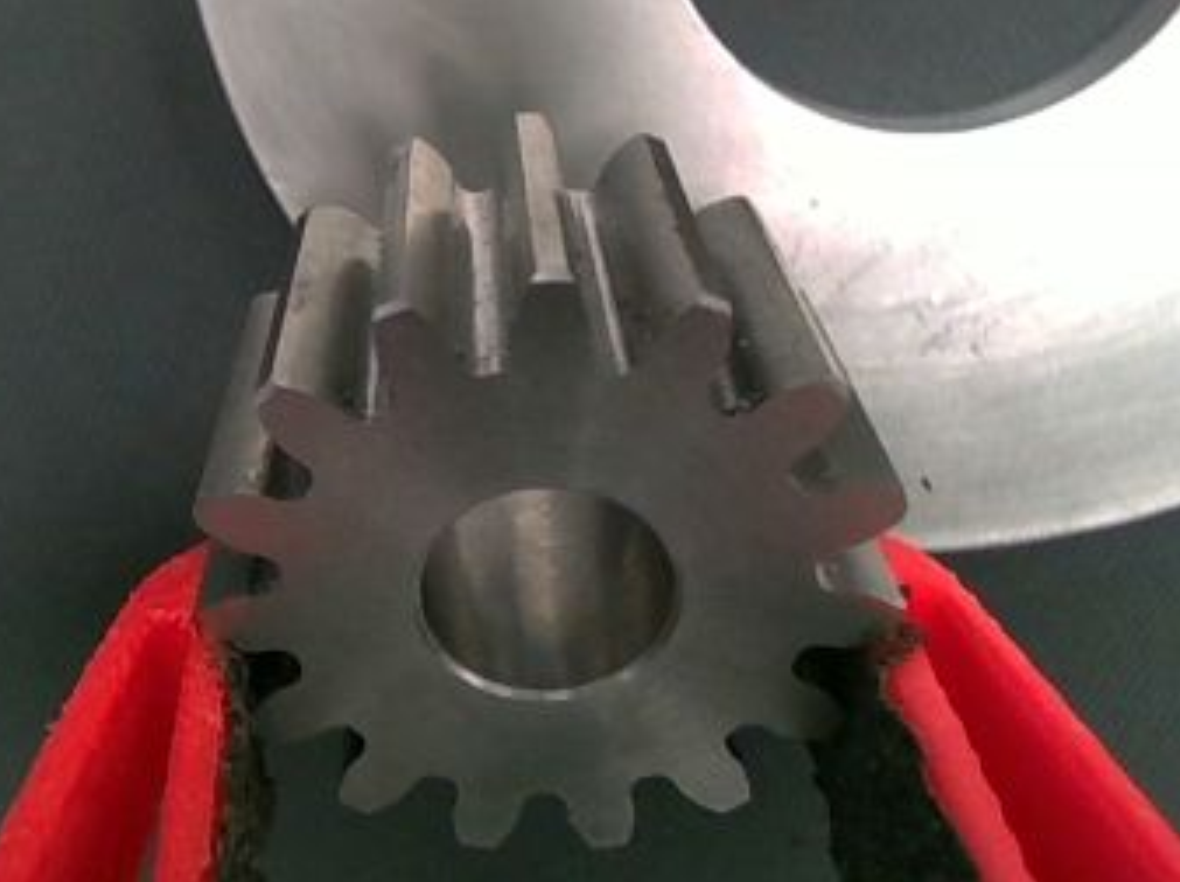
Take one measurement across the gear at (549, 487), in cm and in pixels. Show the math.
Real span ~ 3.9 cm
Endpoints: (243, 650), (825, 341)
Apparent span = sqrt((825 - 243)**2 + (650 - 341)**2) = 659 px
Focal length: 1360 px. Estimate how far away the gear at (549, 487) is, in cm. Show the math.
Distance from the camera = focal length * real span / apparent span = 1360 * 3.9 / 659 = 8.0 cm
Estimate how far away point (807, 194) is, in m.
0.13
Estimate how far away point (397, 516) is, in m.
0.08
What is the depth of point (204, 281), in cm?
14.1
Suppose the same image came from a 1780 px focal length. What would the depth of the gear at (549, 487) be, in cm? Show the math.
Distance from the camera = focal length * real span / apparent span = 1780 * 3.9 / 659 = 10.5 cm
